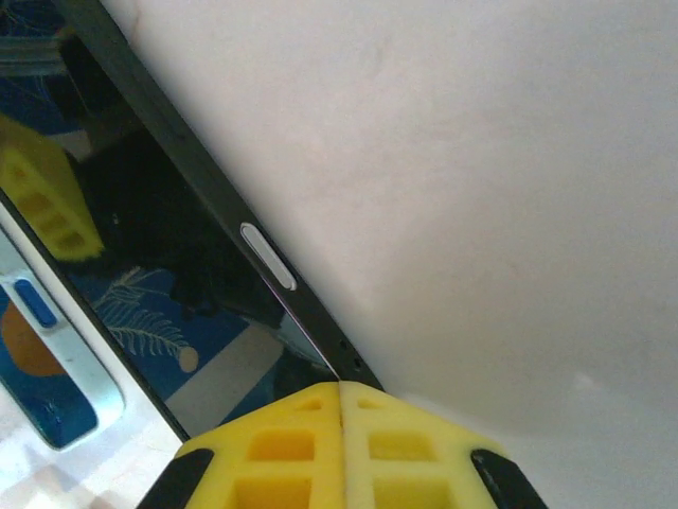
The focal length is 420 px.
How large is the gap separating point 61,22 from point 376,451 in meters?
0.115

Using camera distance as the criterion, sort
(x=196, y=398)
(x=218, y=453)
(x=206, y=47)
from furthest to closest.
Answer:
(x=196, y=398), (x=206, y=47), (x=218, y=453)

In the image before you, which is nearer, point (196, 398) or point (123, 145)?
point (123, 145)

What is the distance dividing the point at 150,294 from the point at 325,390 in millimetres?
58

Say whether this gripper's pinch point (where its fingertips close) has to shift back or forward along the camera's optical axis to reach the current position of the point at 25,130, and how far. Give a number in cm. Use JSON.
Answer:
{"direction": "forward", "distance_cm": 1.8}

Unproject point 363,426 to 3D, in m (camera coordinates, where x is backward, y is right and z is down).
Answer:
(-0.071, 0.005, 0.030)

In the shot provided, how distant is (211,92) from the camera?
3.55 inches

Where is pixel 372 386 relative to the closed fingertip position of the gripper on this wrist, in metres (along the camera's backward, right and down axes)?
(-0.002, 0.007, -0.003)

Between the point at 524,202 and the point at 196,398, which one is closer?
the point at 524,202

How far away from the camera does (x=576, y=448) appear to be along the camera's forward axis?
0.080 meters

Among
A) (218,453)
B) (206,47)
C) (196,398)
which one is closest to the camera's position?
(218,453)

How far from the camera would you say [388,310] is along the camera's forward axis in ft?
0.291

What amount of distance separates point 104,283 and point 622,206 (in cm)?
12.5

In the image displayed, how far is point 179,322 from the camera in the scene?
4.37 inches

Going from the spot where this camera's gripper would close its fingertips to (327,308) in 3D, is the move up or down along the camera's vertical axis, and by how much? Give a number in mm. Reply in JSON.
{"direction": "up", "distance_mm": 21}

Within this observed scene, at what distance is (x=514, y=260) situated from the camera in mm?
73

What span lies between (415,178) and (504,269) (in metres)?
0.023

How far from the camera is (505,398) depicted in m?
0.083

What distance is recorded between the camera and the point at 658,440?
7.2 centimetres

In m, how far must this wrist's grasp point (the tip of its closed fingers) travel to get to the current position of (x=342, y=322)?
0.018

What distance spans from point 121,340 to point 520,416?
0.366 feet

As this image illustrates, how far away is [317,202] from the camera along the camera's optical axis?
0.087m

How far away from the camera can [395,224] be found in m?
0.081

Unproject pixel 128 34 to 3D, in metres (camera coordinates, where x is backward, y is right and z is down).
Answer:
(-0.095, -0.048, -0.051)

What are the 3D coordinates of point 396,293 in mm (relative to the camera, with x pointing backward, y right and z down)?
(-86, 12, 8)

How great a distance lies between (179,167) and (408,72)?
53 mm

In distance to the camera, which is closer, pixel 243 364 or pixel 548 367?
pixel 548 367
